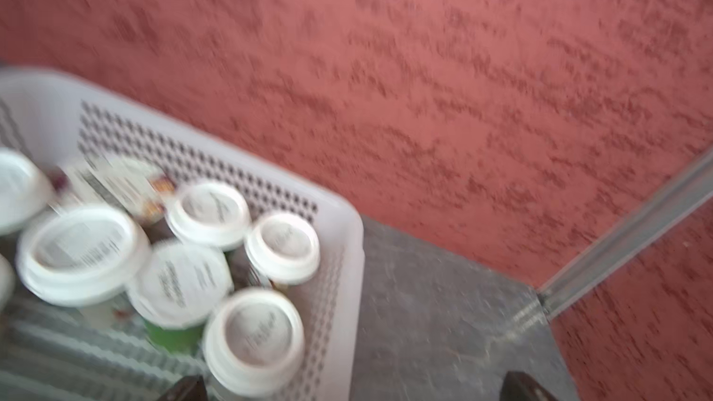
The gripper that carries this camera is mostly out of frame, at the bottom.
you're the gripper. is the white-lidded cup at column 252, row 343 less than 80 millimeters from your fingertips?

no

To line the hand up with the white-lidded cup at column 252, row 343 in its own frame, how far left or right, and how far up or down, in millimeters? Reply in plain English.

Move 72 millimeters left and 96 millimeters down.

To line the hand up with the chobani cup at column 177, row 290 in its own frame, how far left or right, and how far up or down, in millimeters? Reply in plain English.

It's 136 millimeters left and 74 millimeters down in the gripper's frame.

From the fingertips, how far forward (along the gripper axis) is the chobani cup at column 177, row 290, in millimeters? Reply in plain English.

About 134 millimeters.

